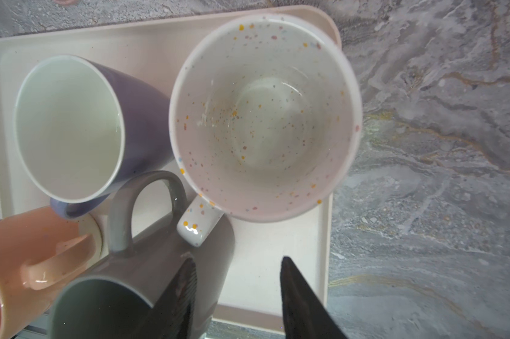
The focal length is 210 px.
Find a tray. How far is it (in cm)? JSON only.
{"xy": [145, 49], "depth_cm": 20.4}
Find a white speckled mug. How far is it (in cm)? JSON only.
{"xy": [266, 118], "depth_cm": 18.5}
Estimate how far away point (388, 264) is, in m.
0.179
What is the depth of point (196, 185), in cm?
10.5
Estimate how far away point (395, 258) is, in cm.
17.7
